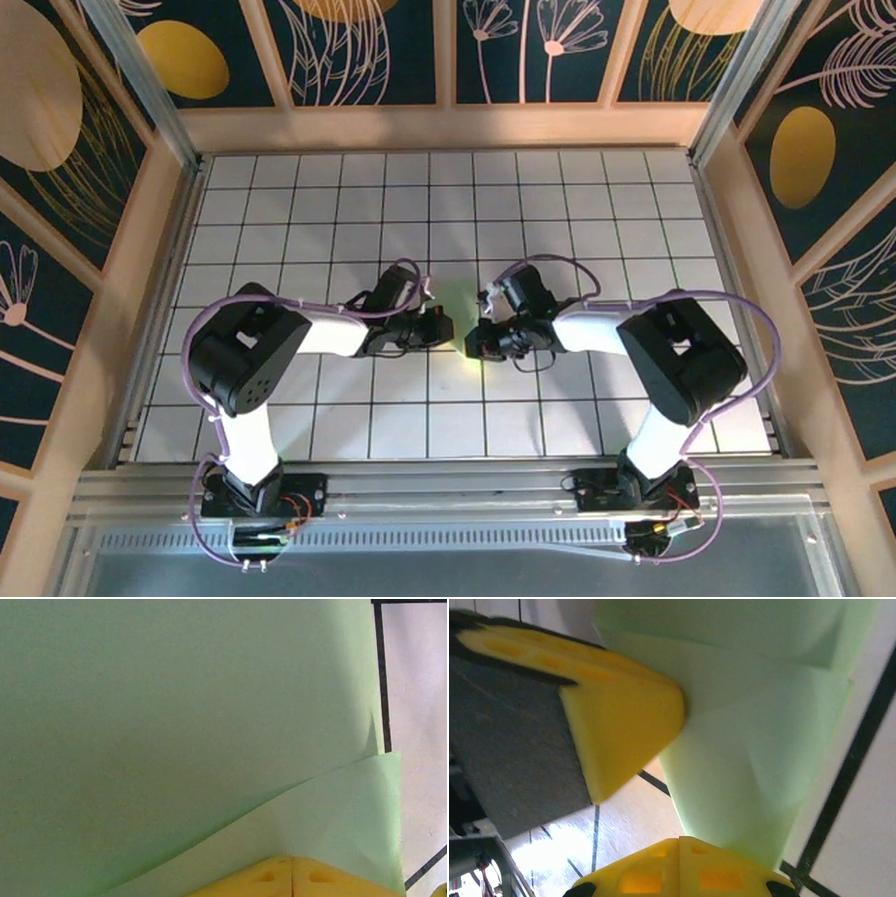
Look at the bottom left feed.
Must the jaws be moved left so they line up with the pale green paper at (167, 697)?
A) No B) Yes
B)
